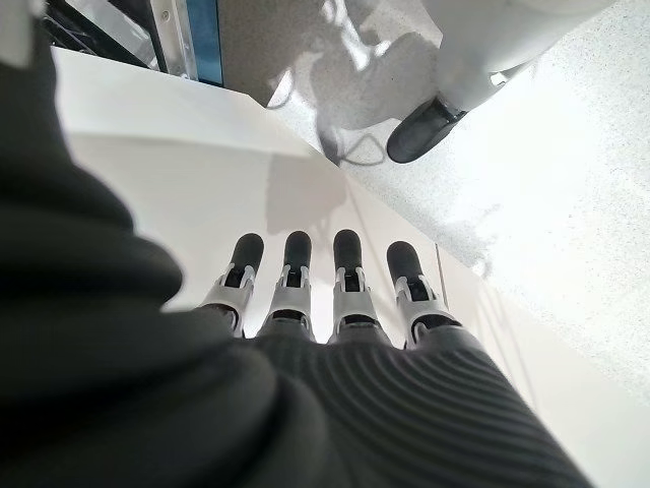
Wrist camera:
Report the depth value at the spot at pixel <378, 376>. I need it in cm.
6.1
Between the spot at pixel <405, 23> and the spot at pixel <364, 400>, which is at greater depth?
spot at pixel <405, 23>
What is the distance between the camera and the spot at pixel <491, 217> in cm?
51.8
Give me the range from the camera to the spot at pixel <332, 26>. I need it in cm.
47.1
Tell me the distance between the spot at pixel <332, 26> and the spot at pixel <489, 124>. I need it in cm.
28.8
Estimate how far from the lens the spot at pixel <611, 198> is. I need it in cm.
45.4
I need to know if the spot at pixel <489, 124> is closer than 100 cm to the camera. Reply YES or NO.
YES
